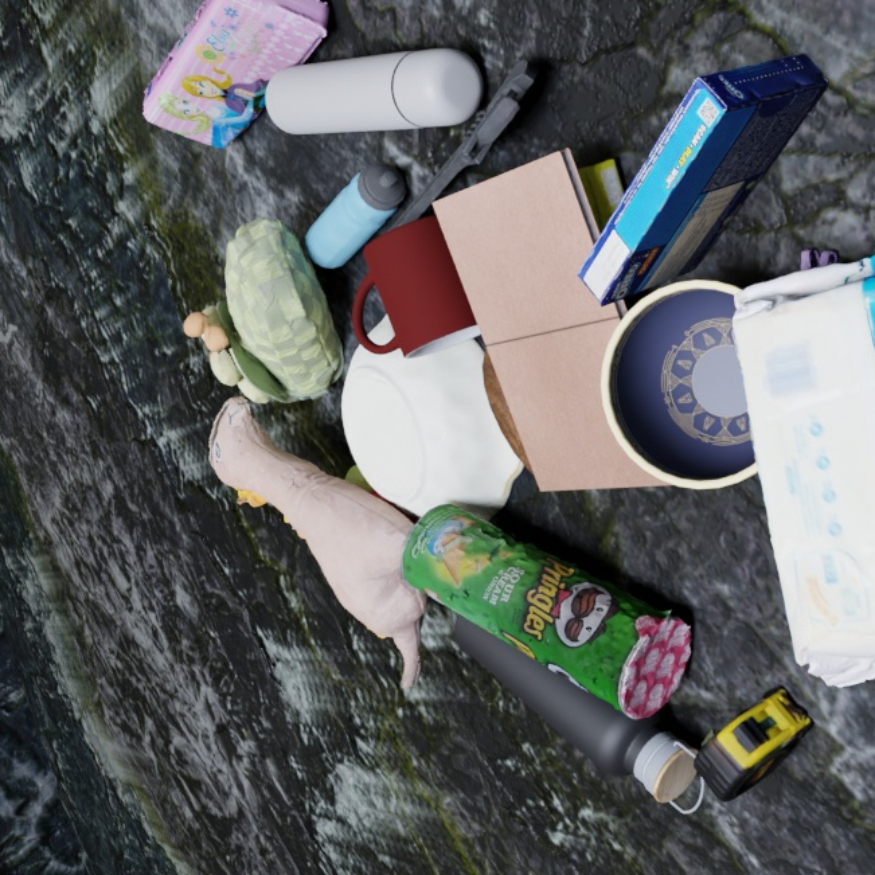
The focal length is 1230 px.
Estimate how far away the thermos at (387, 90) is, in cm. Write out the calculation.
Edges: (265, 101), (483, 84)
Actual size parallel to the image plane ≈ 15.7 cm
Apparent size = √((483 - 265)² + (101 - 84)²) = 219 px
Depth = focal length × actual size / apparent size = 1230 × 15.7 / 219 = 88.2 cm
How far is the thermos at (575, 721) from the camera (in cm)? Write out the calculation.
Edges: (454, 639), (697, 776)
Actual size parallel to the image plane ≈ 20.0 cm
Apparent size = √((697 - 454)² + (776 - 639)²) = 279 px
Depth = focal length × actual size / apparent size = 1230 × 20.0 / 279 = 88.2 cm
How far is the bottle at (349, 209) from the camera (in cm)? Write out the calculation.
Edges: (397, 169), (312, 261)
Actual size parallel to the image plane ≈ 9.8 cm
Apparent size = √((397 - 312)² + (261 - 169)²) = 125 px
Depth = focal length × actual size / apparent size = 1230 × 9.8 / 125 = 96.4 cm
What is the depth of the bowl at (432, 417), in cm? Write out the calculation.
Edges: (352, 458), (519, 458)
Actual size parallel to the image plane ≈ 13.1 cm
Apparent size = 519 - 352 = 167 px
Depth = focal length × actual size / apparent size = 1230 × 13.1 / 167 = 96.5 cm
